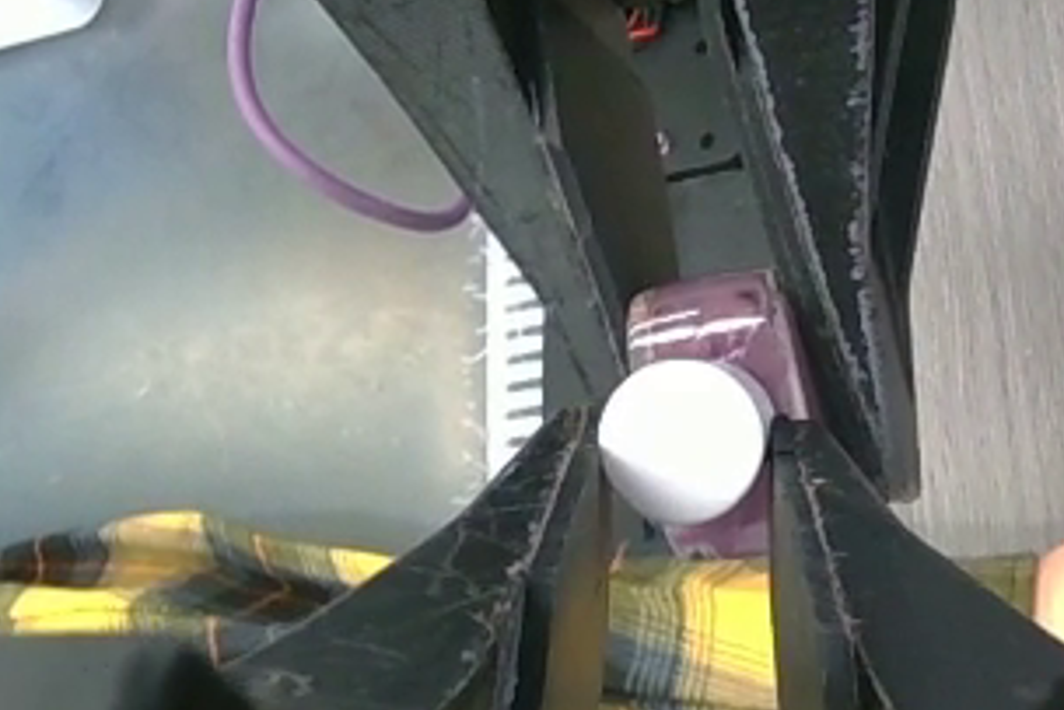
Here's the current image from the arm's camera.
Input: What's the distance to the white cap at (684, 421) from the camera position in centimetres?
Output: 13 cm or so.
